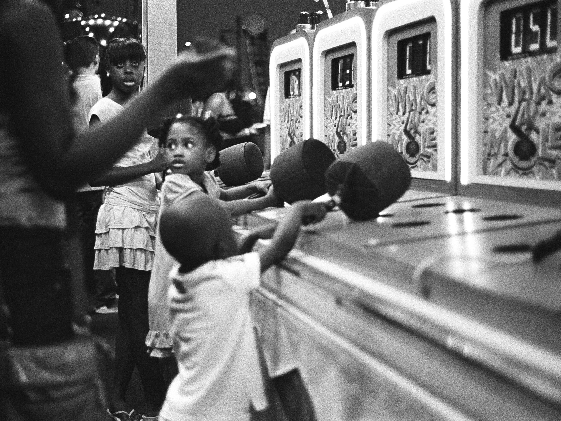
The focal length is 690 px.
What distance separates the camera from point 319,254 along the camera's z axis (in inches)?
61.7

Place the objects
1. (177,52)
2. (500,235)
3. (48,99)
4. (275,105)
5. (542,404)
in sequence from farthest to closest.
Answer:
(177,52)
(275,105)
(500,235)
(542,404)
(48,99)

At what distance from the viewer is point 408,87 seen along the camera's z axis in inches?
84.3

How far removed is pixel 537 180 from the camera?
1604mm

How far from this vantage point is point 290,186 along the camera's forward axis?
200 cm

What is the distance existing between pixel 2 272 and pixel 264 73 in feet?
19.5

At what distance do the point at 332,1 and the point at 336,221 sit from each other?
4942mm

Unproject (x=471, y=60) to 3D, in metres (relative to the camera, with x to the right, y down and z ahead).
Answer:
(0.50, -0.39, 1.82)

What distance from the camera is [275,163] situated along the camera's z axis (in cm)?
203

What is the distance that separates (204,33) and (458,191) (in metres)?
3.37

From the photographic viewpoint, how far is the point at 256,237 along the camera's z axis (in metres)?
1.78

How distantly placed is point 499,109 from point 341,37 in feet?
3.01

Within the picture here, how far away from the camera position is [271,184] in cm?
223

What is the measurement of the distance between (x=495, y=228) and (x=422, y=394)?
1.45 feet

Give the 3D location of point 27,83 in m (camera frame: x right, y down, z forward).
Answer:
(-0.25, -0.12, 0.68)

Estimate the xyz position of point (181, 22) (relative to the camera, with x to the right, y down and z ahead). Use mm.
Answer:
(-712, -1358, 4993)

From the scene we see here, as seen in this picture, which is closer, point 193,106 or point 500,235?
point 500,235

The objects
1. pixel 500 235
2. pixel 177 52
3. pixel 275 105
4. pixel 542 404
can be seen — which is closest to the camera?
pixel 542 404

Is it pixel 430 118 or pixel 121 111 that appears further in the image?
pixel 430 118

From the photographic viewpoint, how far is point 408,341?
1.11m

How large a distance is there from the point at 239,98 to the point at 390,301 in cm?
347

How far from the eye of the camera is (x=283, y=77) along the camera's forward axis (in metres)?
3.16

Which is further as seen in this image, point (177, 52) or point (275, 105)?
point (177, 52)
